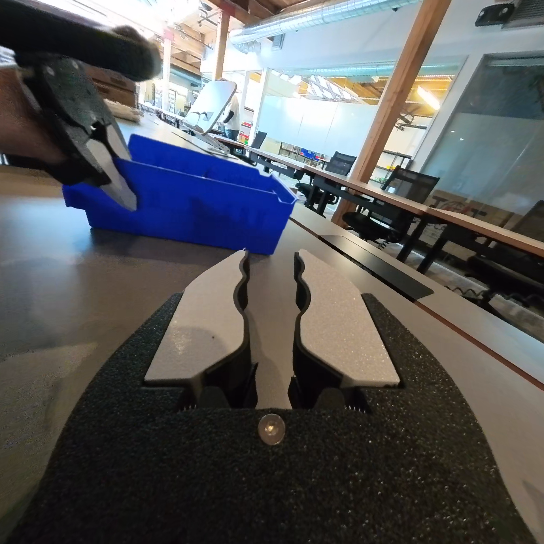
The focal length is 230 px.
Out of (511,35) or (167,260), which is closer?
(167,260)

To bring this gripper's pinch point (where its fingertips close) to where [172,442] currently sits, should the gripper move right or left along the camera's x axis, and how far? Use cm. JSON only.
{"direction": "left", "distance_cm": 2.0}

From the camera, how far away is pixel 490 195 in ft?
9.36

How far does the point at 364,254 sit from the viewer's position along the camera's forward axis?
1.753 ft

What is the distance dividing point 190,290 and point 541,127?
4.10 meters

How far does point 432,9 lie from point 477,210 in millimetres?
2195

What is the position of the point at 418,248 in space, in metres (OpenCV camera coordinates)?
(2.316, -0.366, 3.619)

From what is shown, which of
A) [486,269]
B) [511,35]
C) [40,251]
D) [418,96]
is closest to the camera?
[40,251]

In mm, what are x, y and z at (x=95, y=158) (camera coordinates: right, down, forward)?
(-176, -113, 228)

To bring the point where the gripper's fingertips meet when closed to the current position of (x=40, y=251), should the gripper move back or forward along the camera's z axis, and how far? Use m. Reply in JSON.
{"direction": "forward", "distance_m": 0.104}

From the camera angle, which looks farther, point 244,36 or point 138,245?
point 244,36

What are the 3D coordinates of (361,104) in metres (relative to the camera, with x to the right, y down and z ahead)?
(1.565, -2.910, 3.970)

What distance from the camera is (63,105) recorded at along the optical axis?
19.7 centimetres

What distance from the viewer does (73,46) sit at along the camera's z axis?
17.6 cm

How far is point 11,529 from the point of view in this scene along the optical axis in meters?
0.10

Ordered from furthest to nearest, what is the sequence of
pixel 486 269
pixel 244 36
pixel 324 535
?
pixel 244 36 → pixel 486 269 → pixel 324 535

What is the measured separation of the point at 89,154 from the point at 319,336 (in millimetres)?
278

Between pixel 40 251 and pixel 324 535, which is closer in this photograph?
pixel 324 535

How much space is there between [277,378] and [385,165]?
14.742ft

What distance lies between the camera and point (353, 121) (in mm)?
4125

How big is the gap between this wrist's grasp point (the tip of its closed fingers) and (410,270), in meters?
0.50

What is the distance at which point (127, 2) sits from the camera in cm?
455.6

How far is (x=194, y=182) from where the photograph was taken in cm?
29.6

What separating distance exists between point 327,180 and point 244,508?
232.0 cm

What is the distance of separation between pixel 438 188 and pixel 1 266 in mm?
4203

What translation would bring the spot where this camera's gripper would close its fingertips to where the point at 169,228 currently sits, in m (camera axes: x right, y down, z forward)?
(-0.147, -0.053, 0.188)

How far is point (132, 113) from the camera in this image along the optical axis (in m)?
1.26
